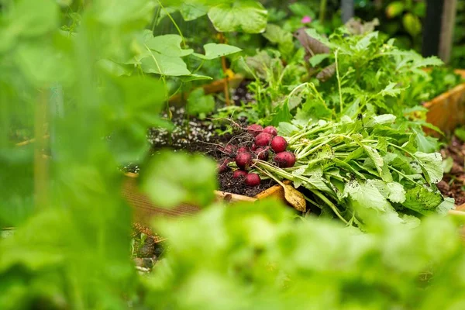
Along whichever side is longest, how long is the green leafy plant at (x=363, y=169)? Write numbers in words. One foot
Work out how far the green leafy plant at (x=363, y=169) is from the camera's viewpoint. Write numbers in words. Six feet
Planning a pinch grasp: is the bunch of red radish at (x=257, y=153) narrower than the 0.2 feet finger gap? No
